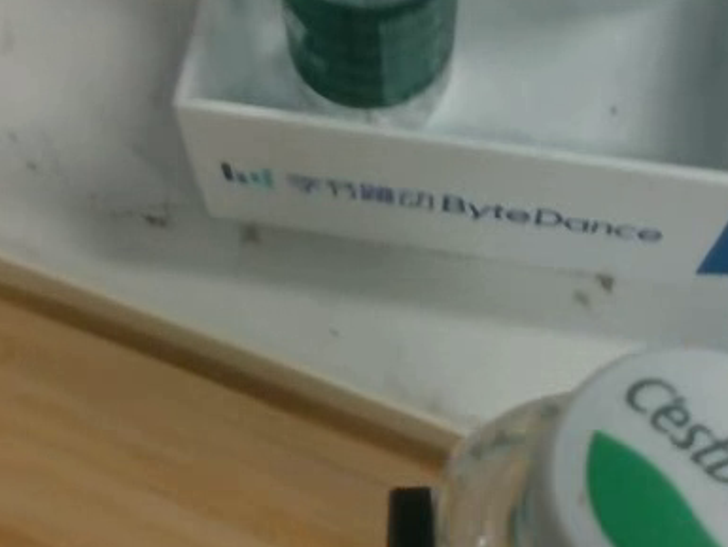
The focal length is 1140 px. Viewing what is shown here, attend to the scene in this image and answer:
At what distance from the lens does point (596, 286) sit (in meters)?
0.417

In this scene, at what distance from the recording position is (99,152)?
17.58 inches

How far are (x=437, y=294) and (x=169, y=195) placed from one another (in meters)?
0.109

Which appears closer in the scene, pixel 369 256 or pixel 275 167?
pixel 275 167

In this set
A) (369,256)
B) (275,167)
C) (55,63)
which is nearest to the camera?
(275,167)

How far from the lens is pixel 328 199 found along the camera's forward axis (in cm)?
40.1

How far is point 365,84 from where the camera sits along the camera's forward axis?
0.391 m

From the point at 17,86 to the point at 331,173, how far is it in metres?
0.152

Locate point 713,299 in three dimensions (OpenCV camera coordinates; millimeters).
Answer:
(127, 10, 412)

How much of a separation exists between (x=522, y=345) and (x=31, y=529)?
0.181 metres

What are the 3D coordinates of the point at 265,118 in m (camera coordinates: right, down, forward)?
(-0.030, -0.048, 0.359)

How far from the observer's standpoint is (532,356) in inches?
16.02

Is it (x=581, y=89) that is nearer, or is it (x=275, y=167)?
(x=275, y=167)

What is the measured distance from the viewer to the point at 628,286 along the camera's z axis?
1.365 feet

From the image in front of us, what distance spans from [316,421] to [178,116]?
114 mm

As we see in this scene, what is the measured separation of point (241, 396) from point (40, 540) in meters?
0.082

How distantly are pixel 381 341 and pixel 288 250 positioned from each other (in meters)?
0.050

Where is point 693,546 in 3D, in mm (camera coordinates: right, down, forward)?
(37, 31, 128)

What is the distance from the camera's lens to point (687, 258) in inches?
15.45

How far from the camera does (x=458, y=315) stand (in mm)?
414

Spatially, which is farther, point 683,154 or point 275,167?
point 683,154

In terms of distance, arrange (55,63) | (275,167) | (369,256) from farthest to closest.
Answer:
(55,63)
(369,256)
(275,167)

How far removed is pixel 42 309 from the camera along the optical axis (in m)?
0.418
